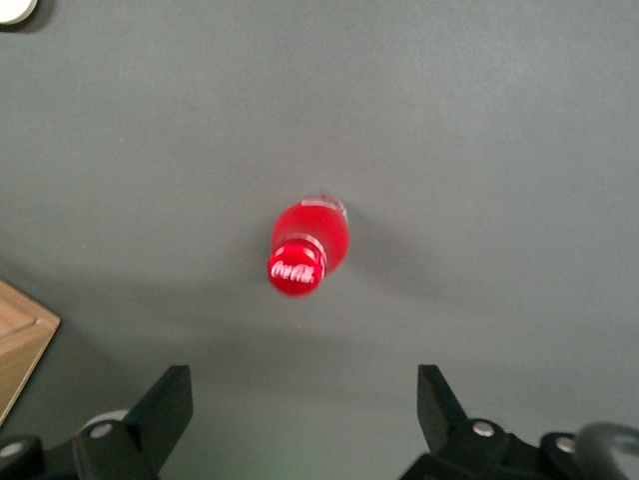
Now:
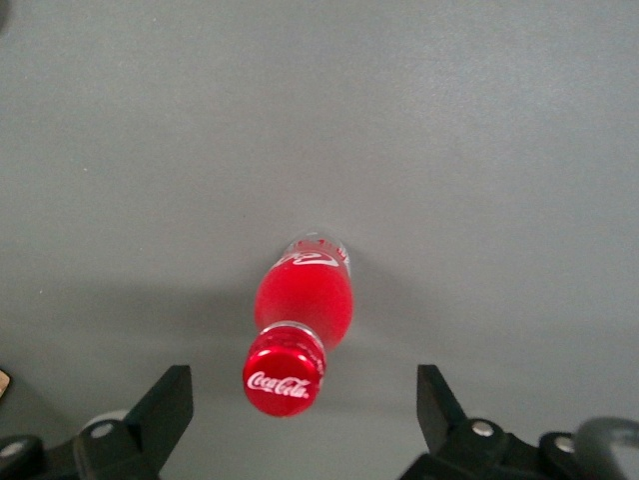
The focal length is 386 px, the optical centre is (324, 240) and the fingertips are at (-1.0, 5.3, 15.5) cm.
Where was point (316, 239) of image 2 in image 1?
[318, 194]
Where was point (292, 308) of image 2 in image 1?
[302, 227]
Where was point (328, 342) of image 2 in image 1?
[329, 255]
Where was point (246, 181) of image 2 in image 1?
[259, 148]
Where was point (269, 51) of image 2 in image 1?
[278, 36]
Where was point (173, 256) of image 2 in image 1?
[196, 214]
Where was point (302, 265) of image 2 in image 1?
[308, 206]
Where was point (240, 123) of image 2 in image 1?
[253, 98]
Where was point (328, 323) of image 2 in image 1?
[329, 243]
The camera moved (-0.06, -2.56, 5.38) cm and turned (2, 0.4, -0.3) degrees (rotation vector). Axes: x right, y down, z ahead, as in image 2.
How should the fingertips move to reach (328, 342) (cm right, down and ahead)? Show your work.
Same point in image 1: (329, 255)
Lens distortion: small
With the camera's turn undone = (329, 255) rotated by (-2, -0.4, 0.3) degrees = (326, 269)
Shift in y = 269 - 342 = -73 px
Pixels from centre = 269 - 240 = 29 px
Depth = (focal length * move down - pixels from centre * move ahead) / shift = (386 * (-2.56) - 29 * 5.38) / (-73) = (-988.16 - 156.02) / (-73) = -1144.18 / (-73) = 15.7 cm
Right of the camera = (x - centre x) * depth / focal length = (328 - 324) * 15.7 / 386 = 0.2 cm
Down from the camera = (y - centre y) * depth / focal length = (342 - 240) * 15.7 / 386 = 4.1 cm
From the fingertips = (right, down, depth) - fingertips = (0.2, 4.1, 15.7) - (-1.0, 5.3, 15.5) = (1.2, -1.2, 0.2) cm
Would the fingertips close on that exact spot? maybe
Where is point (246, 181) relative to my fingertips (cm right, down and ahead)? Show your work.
Same point in image 1: (259, 148)
Lens distortion: small
With the camera's turn undone = (259, 148) rotated by (-2, -0.4, 0.3) degrees = (257, 162)
Shift in y = 162 - 181 = -19 px
Pixels from centre = 162 - 240 = -78 px
Depth = (focal length * move down - pixels from centre * move ahead) / shift = (386 * (-2.56) - (-78) * 5.38) / (-19) = (-988.16 - (-419.64)) / (-19) = -568.52 / (-19) = 29.9 cm
Right of the camera = (x - centre x) * depth / focal length = (246 - 324) * 29.9 / 386 = -6.0 cm
Down from the camera = (y - centre y) * depth / focal length = (181 - 240) * 29.9 / 386 = -4.6 cm
From the fingertips = (right, down, depth) - fingertips = (-6.0, -4.6, 29.9) - (-1.0, 5.3, 15.5) = (-5.0, -9.9, 14.4) cm
Would the fingertips close on that exact spot? no
